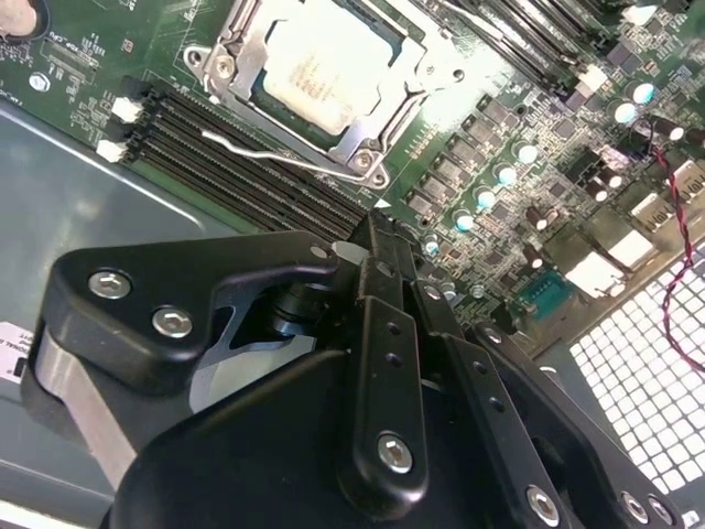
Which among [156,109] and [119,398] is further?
[156,109]

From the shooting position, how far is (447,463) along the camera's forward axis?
0.073 meters

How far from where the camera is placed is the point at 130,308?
68 millimetres

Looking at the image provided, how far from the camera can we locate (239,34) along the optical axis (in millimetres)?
169

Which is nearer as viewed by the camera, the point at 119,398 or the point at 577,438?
the point at 119,398

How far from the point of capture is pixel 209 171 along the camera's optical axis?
0.665 feet

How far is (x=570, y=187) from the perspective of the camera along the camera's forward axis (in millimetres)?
206

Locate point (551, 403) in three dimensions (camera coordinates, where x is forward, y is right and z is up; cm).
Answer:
(9.8, 4.5, -3.2)

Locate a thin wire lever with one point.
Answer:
[277,157]

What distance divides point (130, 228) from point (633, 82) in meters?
0.225

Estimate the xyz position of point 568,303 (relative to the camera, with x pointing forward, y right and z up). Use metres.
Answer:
(0.222, 0.111, -0.021)

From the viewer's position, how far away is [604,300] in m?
0.205

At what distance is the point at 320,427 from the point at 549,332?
189mm

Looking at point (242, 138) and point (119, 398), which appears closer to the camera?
point (119, 398)

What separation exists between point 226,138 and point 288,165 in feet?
0.097

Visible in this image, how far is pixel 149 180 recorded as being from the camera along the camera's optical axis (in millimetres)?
207

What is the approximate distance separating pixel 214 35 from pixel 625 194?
19.6 cm

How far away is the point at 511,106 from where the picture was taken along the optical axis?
7.38 inches

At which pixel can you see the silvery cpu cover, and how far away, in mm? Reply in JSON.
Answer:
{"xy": [364, 137], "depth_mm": 189}
